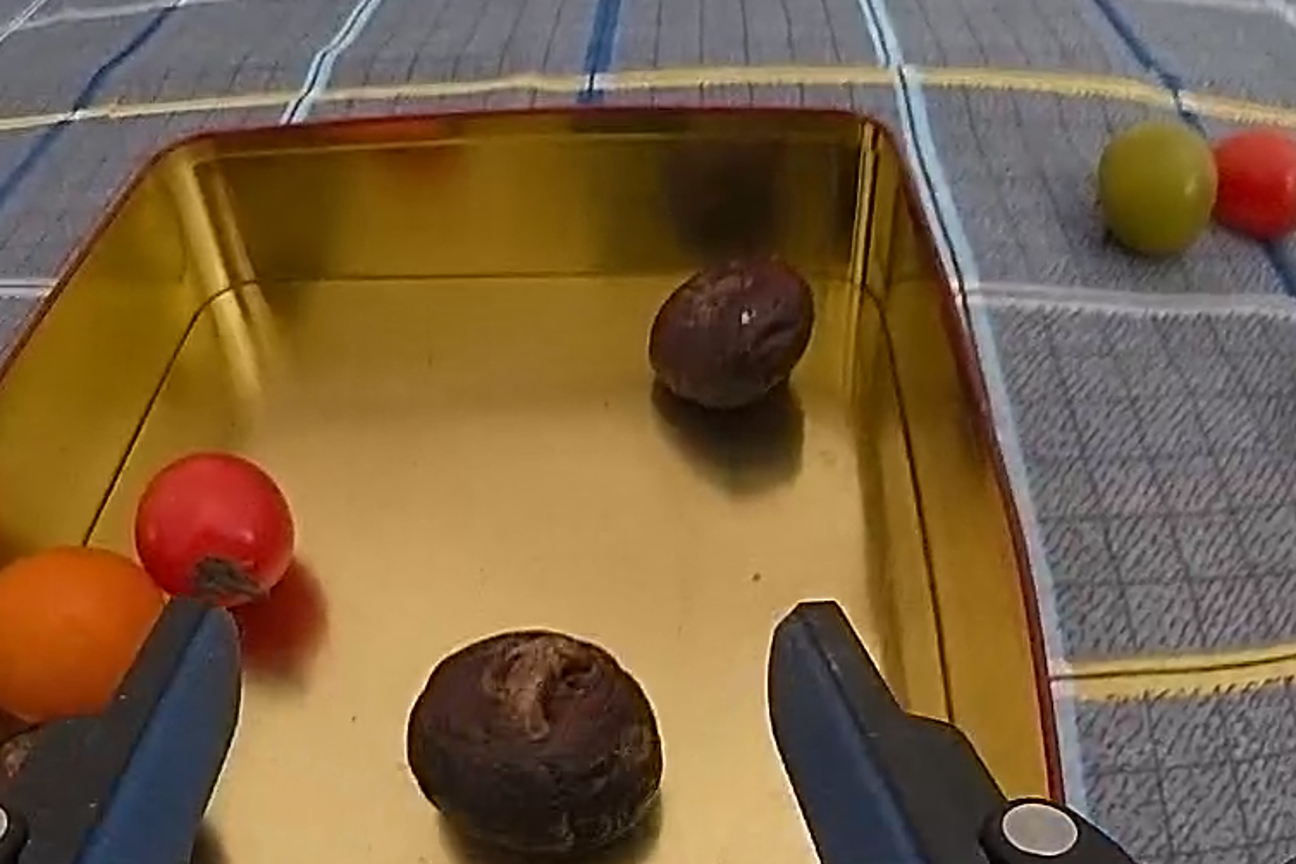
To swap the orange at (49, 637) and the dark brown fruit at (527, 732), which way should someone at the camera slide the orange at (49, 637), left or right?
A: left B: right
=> B: right
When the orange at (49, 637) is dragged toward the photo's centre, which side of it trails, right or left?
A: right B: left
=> B: left
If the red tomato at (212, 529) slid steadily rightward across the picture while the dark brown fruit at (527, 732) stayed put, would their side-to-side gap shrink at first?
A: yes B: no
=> A: yes
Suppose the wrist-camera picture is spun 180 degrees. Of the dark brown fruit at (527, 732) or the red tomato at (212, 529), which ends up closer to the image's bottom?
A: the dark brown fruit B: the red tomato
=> B: the red tomato
